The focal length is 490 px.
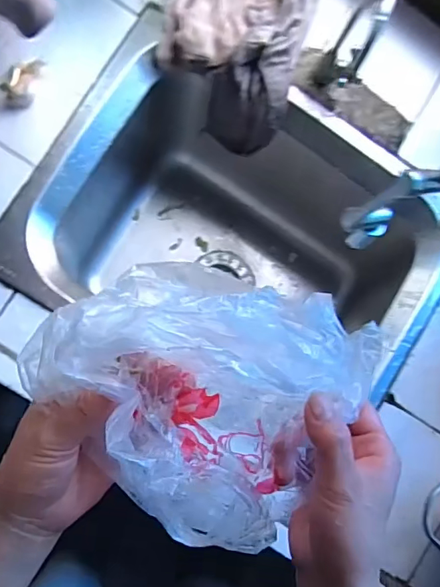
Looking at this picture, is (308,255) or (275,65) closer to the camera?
(275,65)

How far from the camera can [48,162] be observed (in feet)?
2.014

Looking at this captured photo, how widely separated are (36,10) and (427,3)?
503 mm

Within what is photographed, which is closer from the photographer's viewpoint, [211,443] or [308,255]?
[211,443]

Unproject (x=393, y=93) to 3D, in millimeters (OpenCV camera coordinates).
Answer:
(222, -243, 699)

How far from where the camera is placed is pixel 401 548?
1.846 ft

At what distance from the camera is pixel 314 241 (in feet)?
2.712

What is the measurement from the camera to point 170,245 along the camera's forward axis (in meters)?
0.830

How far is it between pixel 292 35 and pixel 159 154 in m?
0.250

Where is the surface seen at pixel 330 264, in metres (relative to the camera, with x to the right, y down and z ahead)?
(0.178, -0.038, 0.825)

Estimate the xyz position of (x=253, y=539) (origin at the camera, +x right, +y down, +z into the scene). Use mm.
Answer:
(21, 153, 281)

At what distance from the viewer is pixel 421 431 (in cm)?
59.7

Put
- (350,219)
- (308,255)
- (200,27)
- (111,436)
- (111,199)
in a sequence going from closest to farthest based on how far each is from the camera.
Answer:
(111,436)
(350,219)
(200,27)
(111,199)
(308,255)

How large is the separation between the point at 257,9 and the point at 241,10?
0.060 ft

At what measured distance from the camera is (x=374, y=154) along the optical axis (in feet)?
2.110

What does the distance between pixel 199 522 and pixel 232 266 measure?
1.896 ft

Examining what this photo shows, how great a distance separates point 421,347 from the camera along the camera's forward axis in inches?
24.49

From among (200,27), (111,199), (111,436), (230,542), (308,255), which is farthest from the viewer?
(308,255)

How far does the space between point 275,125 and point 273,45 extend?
8.2 centimetres

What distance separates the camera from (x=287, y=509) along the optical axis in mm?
286

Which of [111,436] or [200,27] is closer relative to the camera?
[111,436]

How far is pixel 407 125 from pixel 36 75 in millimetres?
452

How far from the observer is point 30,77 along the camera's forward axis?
622mm
